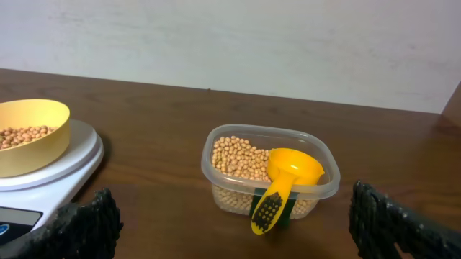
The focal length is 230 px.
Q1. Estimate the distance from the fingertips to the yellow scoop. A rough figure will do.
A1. About 204mm straight-line.

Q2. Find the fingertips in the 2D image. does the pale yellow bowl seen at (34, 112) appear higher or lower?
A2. The pale yellow bowl seen at (34, 112) is higher in the 2D image.

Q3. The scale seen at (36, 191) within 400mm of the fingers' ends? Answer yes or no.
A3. Yes.

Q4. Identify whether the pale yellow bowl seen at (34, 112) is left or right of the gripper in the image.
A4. It's left for the pale yellow bowl.

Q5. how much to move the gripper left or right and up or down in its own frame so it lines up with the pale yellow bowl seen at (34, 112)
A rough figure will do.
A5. Shift 268mm left and 41mm down.

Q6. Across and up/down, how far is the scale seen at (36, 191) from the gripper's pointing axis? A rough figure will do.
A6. Shift 219mm left and 104mm down.

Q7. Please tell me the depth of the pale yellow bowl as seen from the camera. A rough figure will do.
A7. Estimated at 318mm.

